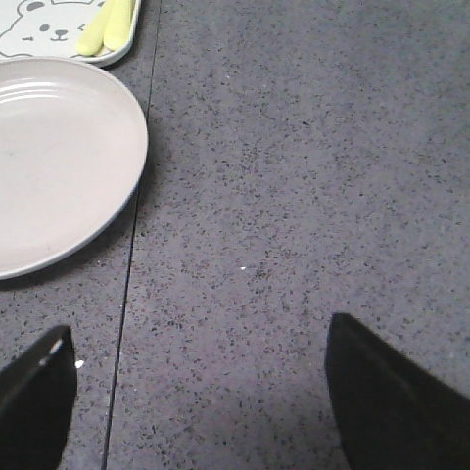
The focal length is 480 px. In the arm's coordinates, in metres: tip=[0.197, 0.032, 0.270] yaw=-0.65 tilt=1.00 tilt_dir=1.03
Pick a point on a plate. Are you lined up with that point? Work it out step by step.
Plate: at (16, 159)
Where the gripper would land if it went straight down: (260, 466)
Gap right in the image ≈ -0.161 m
Gap up in the image ≈ 0.215 m
Image right, in the arm's axes = (cos(yaw), sin(yaw)) = (cos(-0.65), sin(-0.65)) = (0.796, -0.605)
Image up, in the arm's axes = (-sin(yaw), cos(yaw)) = (0.605, 0.796)
Move = gap right · image right + gap up · image up = -0.161 · (0.796, -0.605) + 0.215 · (0.605, 0.796) = (0.002, 0.269) m
New position = tip + move = (0.197, 0.032) + (0.002, 0.269) = (0.199, 0.301) m
Distance to move = √(0.002² + 0.269²) = 0.269 m
Lined up (within 0.02 m)? 0.269 ≥ 0.02, so no
